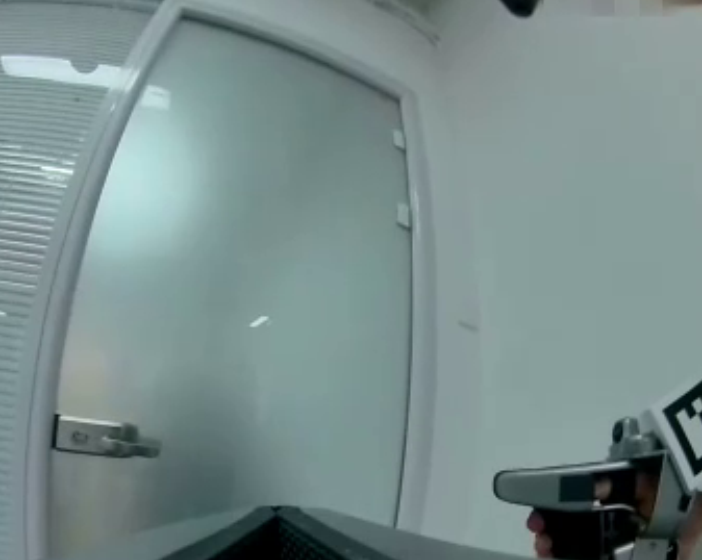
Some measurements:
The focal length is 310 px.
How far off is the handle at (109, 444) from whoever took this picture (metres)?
Somewhere near 0.414 m.
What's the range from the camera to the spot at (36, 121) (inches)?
It's 18.6 in away.
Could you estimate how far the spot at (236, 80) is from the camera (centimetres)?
It's about 83.9 cm away.
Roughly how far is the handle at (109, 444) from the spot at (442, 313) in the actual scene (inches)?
Roughly 35.6 in.
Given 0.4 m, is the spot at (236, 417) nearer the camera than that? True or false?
false
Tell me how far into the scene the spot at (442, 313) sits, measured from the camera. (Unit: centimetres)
93.6 cm from the camera.
